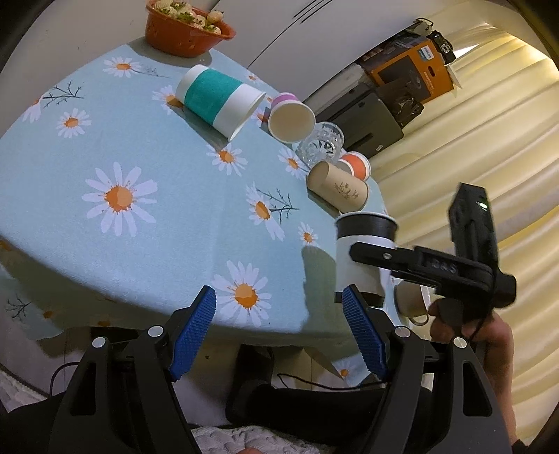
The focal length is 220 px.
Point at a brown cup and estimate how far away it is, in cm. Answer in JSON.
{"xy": [339, 188], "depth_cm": 31.3}
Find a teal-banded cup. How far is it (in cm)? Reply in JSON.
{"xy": [218, 99], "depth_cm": 19.1}
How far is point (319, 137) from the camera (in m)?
0.336
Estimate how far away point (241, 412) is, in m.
0.408
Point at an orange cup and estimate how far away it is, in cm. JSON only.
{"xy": [356, 163], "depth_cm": 39.6}
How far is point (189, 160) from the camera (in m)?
0.195
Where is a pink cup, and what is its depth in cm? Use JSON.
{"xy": [289, 116], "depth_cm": 30.3}
